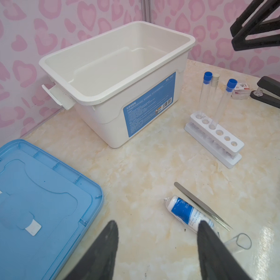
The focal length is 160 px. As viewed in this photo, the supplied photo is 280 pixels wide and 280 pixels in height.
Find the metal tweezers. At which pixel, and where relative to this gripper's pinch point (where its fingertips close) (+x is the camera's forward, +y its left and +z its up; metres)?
[202, 206], offset (0.210, -0.117, -0.075)

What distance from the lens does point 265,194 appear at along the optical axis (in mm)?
305

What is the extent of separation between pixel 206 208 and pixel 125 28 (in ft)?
1.677

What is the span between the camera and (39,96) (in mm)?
522

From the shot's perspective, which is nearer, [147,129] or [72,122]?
[147,129]

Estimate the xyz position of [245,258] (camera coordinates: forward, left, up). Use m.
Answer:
(0.251, -0.182, -0.189)

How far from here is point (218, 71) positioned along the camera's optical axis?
1.945ft

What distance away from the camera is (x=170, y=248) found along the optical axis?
0.278 meters

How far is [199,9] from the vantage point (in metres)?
0.588

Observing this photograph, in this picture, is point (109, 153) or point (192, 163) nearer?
point (192, 163)

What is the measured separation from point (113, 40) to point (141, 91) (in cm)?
23.1

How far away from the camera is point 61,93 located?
0.355 m

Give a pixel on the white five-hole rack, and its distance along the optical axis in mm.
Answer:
(213, 140), 361 mm

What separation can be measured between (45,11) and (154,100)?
0.375m

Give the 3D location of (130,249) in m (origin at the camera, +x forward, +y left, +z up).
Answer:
(0.286, 0.015, -0.185)

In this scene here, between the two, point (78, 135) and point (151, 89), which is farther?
point (78, 135)

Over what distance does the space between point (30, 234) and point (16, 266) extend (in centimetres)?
4.6

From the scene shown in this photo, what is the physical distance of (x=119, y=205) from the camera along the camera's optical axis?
0.336 meters

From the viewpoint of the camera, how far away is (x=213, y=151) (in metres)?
0.372
